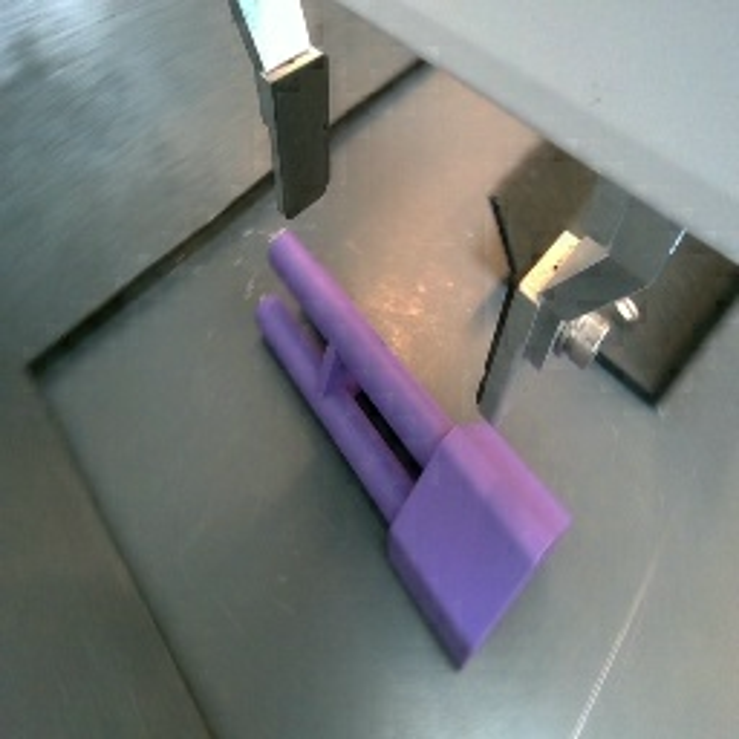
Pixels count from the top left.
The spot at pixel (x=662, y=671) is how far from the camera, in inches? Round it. around 7in
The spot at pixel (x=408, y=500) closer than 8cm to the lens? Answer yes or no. no
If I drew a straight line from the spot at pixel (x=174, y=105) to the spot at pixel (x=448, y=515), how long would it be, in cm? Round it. around 22cm
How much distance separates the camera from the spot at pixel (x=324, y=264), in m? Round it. around 0.25m
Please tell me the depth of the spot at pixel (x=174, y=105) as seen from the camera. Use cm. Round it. around 25cm
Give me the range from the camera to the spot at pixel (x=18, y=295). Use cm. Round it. around 21cm
